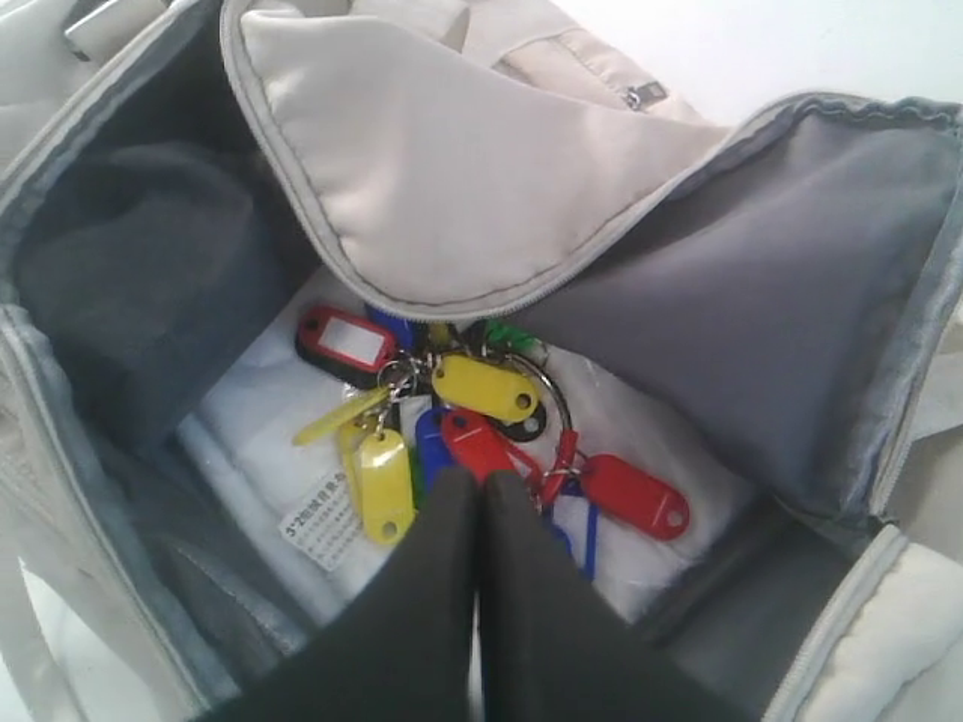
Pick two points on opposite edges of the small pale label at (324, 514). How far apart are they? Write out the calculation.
Physical size ≈ 2.7 cm
Edges: (306, 497), (353, 542)
Apparent size = √((353 - 306)² + (542 - 497)²) = 65 px
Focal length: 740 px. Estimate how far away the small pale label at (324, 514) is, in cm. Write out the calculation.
Depth = focal length × physical size / apparent size = 740 × 2.7 / 65 = 30.7 cm
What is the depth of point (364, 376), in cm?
32.9
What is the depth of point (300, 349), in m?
0.34
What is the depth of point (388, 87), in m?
0.24
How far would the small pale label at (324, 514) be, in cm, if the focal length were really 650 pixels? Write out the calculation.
Depth = focal length × physical size / apparent size = 650 × 2.7 / 65 = 27.0 cm
